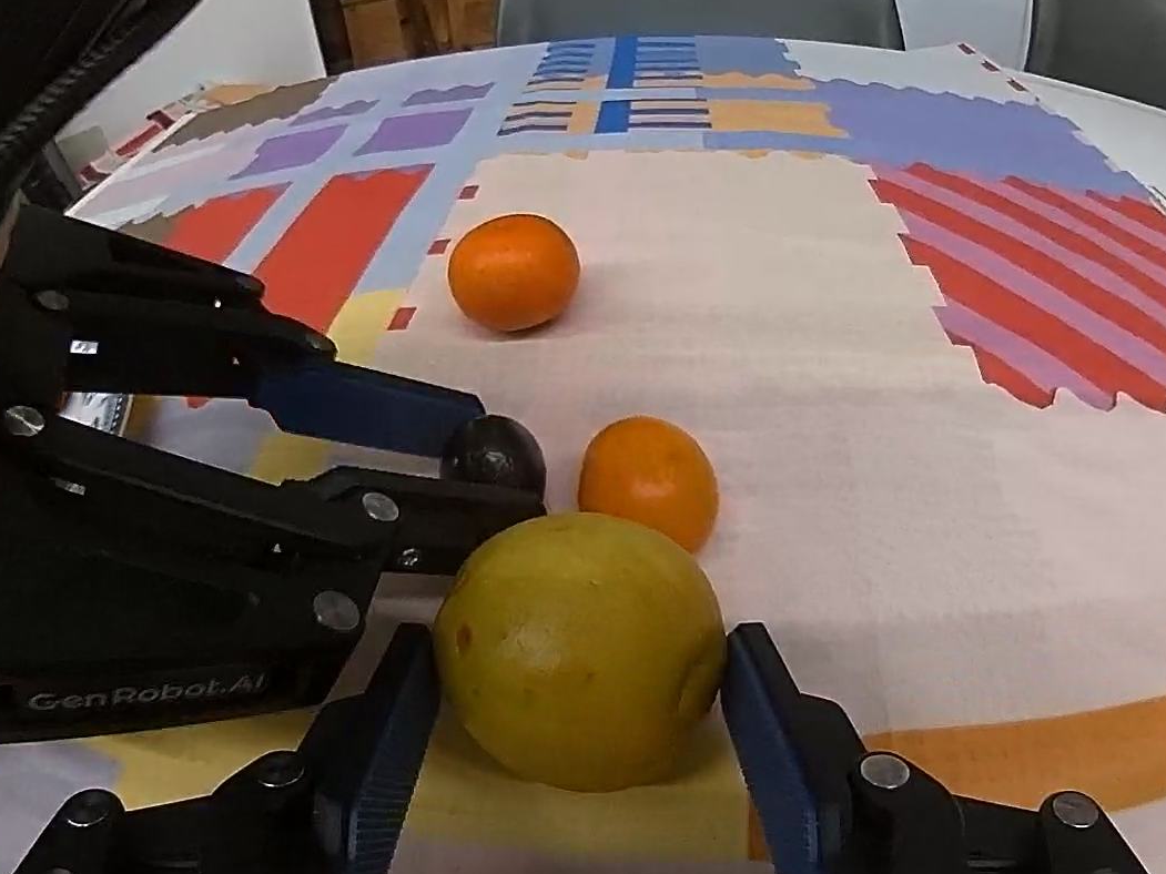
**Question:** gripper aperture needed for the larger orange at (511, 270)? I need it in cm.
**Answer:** 3.9

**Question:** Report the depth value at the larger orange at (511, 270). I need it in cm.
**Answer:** 19.3

